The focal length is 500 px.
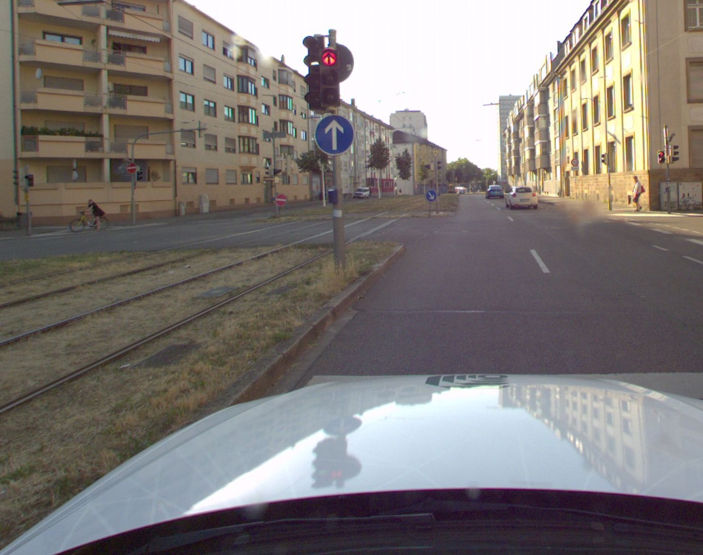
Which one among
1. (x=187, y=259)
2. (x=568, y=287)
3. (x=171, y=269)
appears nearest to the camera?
(x=568, y=287)

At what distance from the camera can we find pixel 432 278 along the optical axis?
8.19 metres

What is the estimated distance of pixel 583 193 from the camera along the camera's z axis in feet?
115

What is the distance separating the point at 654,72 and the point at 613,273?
1934 centimetres

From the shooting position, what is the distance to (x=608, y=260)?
352 inches

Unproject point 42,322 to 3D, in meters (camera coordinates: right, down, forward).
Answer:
(-3.44, 0.43, 6.93)

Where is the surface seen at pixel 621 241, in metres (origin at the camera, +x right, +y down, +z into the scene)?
(6.84, -0.79, 11.67)

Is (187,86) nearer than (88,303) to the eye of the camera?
No

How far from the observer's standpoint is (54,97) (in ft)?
107

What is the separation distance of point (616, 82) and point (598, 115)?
5.21m

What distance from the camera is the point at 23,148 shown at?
107 feet

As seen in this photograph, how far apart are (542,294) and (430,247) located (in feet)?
18.0

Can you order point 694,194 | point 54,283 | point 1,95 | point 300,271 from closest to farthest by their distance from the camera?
point 300,271
point 54,283
point 694,194
point 1,95

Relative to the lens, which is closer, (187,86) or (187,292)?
(187,292)

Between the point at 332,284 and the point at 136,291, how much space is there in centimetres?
315

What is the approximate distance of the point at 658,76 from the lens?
2088 centimetres

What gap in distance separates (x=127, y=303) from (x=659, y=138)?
77.5 ft

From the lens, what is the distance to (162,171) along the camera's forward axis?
3817 centimetres

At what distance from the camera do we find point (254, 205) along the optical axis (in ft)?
169

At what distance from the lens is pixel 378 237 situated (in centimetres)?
1467

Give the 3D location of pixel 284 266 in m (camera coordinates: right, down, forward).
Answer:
(-1.18, -0.26, 10.35)

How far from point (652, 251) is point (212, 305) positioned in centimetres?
863

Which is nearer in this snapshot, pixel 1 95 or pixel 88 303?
pixel 88 303
